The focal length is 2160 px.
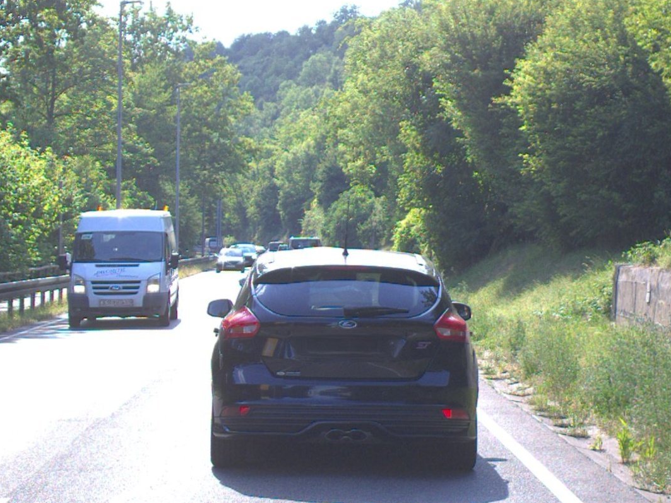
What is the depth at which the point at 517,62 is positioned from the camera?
51813 millimetres

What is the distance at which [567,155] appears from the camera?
46651mm

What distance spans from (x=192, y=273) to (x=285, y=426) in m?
30.8

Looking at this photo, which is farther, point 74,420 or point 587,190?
point 587,190

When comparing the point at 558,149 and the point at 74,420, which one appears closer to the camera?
the point at 74,420

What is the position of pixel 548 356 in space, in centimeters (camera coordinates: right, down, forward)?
(244, 119, 2481)

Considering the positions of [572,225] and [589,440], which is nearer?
[589,440]

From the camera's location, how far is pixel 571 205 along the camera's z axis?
167ft

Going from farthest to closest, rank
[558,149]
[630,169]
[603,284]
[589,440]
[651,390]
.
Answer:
[558,149]
[630,169]
[603,284]
[651,390]
[589,440]

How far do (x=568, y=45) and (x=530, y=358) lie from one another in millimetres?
19906

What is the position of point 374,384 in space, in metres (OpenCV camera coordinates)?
(0.24, 0.83, 13.62)

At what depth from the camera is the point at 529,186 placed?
53938 millimetres

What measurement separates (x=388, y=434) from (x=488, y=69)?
129ft

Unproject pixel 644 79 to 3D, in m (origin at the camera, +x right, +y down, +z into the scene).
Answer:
(6.08, -3.36, 42.54)

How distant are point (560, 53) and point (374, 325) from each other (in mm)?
33793

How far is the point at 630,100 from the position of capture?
4340cm

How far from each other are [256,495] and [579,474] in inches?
100

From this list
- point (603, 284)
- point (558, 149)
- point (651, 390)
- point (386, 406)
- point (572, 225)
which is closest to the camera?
point (386, 406)

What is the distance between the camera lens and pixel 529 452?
51.7 feet

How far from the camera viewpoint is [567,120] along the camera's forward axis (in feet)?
150

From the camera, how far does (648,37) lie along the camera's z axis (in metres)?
43.0

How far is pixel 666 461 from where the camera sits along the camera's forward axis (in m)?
14.3

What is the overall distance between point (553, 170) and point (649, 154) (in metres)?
6.06
